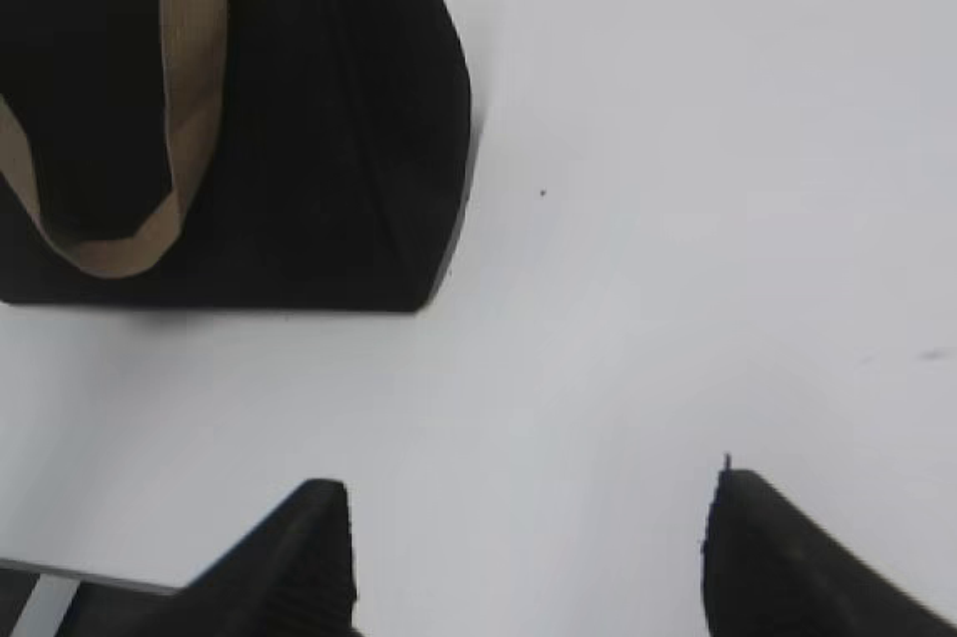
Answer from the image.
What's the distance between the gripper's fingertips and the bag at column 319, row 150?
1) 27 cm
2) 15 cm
1
